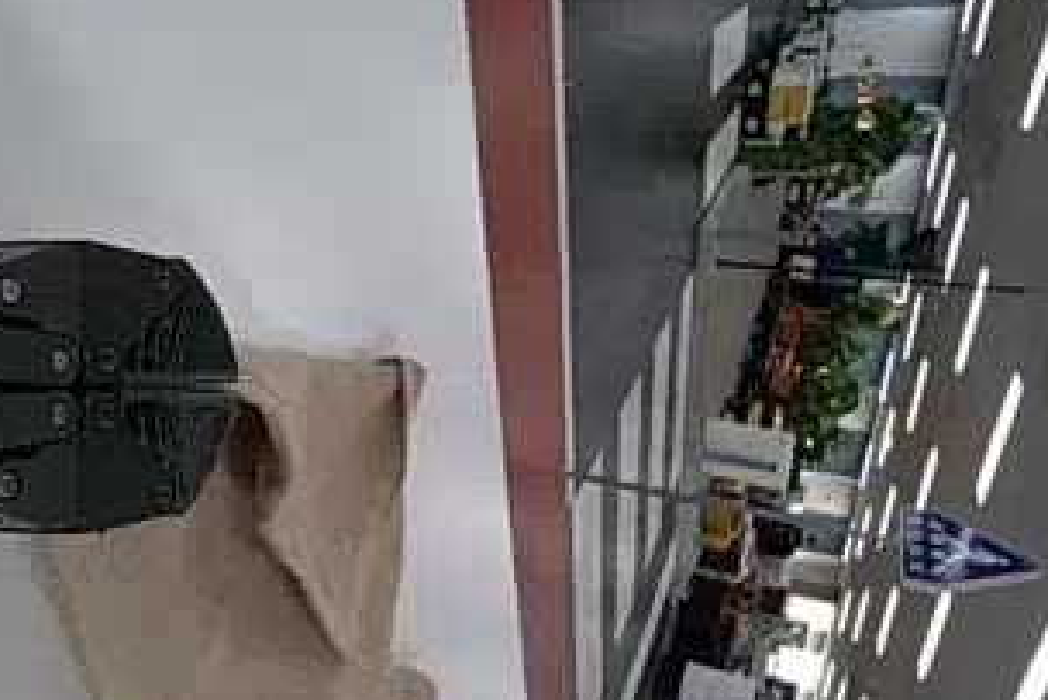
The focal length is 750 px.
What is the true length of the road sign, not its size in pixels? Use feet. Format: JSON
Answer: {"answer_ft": 1.4}
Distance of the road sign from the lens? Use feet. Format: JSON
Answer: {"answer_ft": 9.9}
